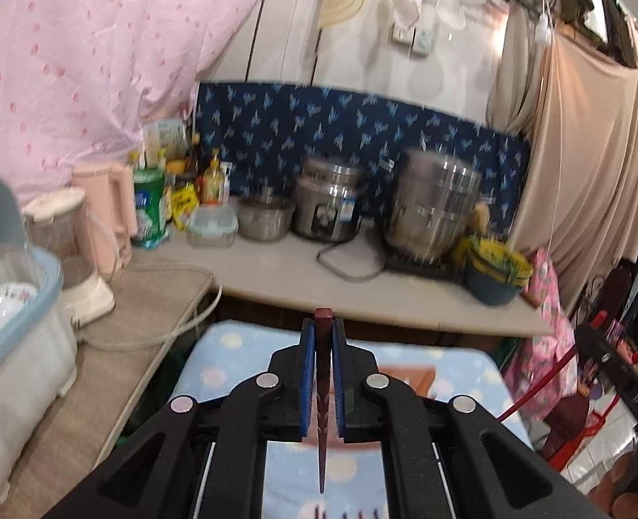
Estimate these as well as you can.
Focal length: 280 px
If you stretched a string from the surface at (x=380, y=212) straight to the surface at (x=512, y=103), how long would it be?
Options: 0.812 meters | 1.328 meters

0.812 meters

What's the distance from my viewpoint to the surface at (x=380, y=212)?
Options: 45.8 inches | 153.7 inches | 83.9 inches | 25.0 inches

45.8 inches

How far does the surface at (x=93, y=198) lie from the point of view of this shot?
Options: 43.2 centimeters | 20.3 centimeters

43.2 centimeters

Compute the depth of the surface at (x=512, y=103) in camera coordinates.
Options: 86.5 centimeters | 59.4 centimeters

86.5 centimeters

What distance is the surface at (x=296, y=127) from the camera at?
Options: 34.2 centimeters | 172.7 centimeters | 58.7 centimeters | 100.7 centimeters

100.7 centimeters

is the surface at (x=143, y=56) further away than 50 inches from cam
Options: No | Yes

No

